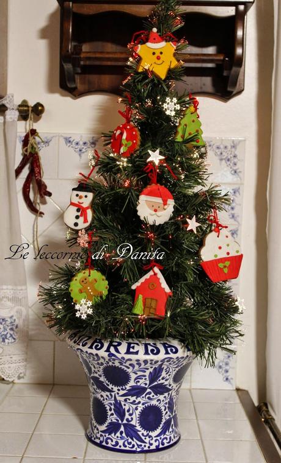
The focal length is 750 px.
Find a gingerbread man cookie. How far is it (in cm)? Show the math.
Location: (88, 286)
Edge pixels: (69, 290), (107, 282)
Size in pixels = sqrt((107 - 69)**2 + (290 - 282)**2) = 39 px
True size ~ 6.5 cm
Distance from the camera = focal length * true size / size in pixels = 750 * 6.5 / 39 = 125.0 cm
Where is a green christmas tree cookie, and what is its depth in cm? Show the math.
Location: (190, 127)
Edge pixels: (188, 106), (192, 144)
Size in pixels = sqrt((192 - 188)**2 + (144 - 106)**2) = 38 px
True size ~ 6.4 cm
Distance from the camera = focal length * true size / size in pixels = 750 * 6.4 / 38 = 126.3 cm
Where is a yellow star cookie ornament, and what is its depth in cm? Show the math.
Location: (156, 55)
Edge pixels: (149, 34), (164, 78)
Size in pixels = sqrt((164 - 149)**2 + (78 - 34)**2) = 46 px
True size ~ 7.7 cm
Distance from the camera = focal length * true size / size in pixels = 750 * 7.7 / 46 = 125.5 cm
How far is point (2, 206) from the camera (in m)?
1.530
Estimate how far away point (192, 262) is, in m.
1.263
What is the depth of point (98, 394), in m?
1.273
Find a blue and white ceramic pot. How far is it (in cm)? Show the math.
Location: (132, 390)
Edge pixels: (119, 340), (147, 451)
Size in pixels = sqrt((147 - 119)**2 + (451 - 340)**2) = 114 px
True size ~ 19.1 cm
Distance from the camera = focal length * true size / size in pixels = 750 * 19.1 / 114 = 125.7 cm
